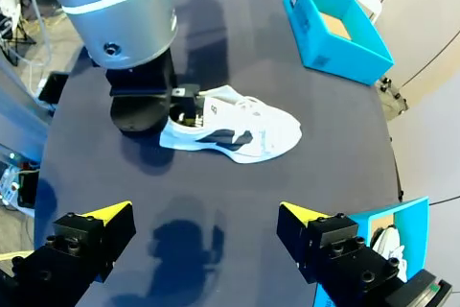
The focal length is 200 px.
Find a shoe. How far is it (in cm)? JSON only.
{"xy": [241, 127], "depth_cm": 33.8}
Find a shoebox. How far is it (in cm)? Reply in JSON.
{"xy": [339, 42], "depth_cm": 39.4}
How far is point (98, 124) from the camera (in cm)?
39.8
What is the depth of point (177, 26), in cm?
52.3
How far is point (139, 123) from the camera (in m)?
0.215
